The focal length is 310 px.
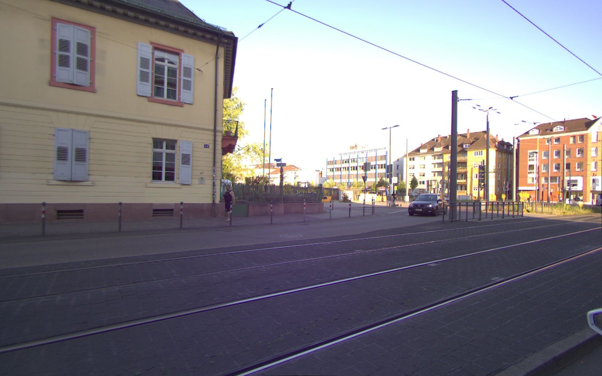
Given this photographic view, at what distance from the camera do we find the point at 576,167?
245ft

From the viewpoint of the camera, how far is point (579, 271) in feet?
18.6

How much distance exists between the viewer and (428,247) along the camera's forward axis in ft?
25.3

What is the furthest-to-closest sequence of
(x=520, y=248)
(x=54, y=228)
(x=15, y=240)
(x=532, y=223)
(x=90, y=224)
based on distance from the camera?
1. (x=532, y=223)
2. (x=90, y=224)
3. (x=54, y=228)
4. (x=15, y=240)
5. (x=520, y=248)

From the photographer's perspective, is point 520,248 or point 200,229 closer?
point 520,248

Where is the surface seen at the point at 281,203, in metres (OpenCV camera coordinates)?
(-1.28, 0.73, 17.92)

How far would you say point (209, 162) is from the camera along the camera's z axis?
616 inches

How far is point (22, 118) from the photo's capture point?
1183cm

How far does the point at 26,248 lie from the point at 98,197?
6.19 metres

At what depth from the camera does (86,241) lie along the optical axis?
857 centimetres

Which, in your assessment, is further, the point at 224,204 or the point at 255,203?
the point at 255,203

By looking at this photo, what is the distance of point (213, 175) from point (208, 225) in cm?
414

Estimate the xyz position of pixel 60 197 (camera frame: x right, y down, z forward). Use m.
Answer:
(-9.83, 0.27, 12.47)

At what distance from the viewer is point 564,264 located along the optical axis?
625 centimetres

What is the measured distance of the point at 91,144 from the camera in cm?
1300

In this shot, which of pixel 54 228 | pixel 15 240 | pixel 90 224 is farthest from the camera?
pixel 90 224

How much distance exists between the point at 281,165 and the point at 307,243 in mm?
18108

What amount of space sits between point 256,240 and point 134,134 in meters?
8.83

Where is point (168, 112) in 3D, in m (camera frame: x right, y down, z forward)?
(-6.36, -3.54, 14.60)

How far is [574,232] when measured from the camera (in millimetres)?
11611

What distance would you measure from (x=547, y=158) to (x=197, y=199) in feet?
306

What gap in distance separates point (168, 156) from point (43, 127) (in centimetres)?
641
